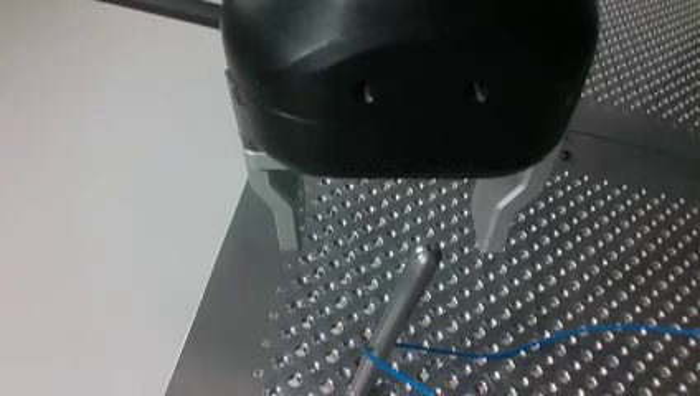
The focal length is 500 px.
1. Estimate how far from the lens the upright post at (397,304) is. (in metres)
About 0.220 m.
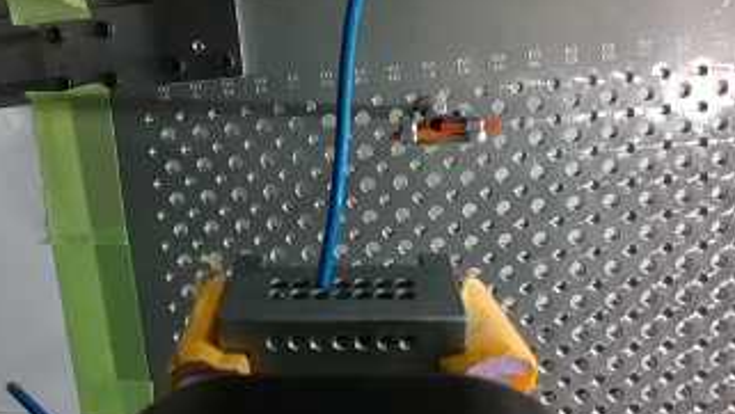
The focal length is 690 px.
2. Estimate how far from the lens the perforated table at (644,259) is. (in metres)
About 0.417 m.
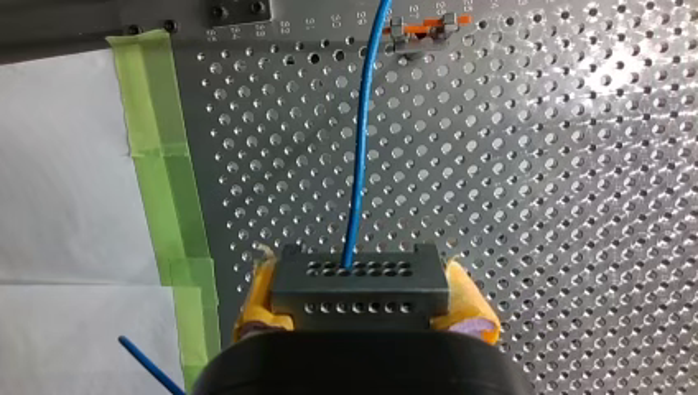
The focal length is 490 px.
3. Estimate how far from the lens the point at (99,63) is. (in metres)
About 0.409 m.
